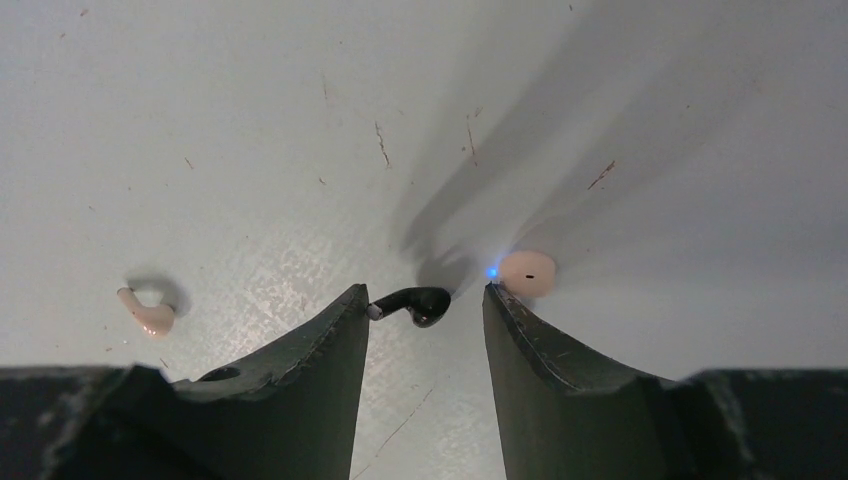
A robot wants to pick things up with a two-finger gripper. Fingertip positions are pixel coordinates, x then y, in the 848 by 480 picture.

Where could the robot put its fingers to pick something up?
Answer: [[141, 336], [176, 275]]

